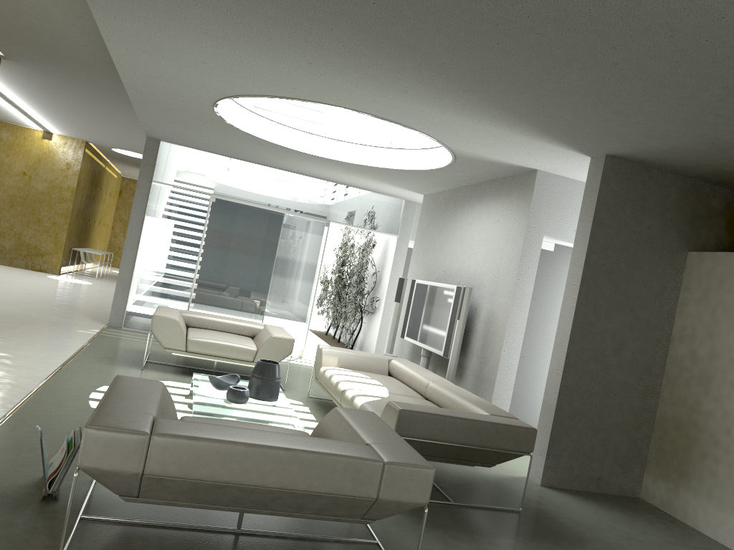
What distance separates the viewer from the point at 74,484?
243cm

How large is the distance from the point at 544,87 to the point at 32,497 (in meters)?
3.57

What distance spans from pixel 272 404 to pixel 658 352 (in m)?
3.22

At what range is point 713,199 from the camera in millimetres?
5376

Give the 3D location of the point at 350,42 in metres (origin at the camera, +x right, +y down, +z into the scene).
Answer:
(-0.10, -1.38, 3.78)

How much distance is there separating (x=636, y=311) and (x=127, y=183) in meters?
21.1

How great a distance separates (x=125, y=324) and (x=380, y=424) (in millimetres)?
6483

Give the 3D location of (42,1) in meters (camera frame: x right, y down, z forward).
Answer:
(-3.04, -2.57, 5.95)

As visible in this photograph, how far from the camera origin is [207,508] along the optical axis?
2.74 m

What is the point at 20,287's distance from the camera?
11282 millimetres

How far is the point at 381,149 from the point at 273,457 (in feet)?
18.0

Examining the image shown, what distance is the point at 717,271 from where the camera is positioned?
16.4ft

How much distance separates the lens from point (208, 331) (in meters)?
7.10

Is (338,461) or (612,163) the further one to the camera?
(612,163)

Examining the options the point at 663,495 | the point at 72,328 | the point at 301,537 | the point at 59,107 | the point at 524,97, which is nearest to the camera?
the point at 301,537

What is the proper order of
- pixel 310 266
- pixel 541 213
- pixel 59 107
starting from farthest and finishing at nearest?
pixel 59 107, pixel 310 266, pixel 541 213

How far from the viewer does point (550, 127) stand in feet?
15.3

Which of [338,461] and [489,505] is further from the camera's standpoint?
[489,505]

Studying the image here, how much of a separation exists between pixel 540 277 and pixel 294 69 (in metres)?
3.26

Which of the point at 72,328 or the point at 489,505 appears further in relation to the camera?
the point at 72,328

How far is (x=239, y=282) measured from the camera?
30.4ft

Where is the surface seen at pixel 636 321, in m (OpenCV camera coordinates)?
(2.22, 0.38, 5.23)

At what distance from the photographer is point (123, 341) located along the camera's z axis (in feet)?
25.8
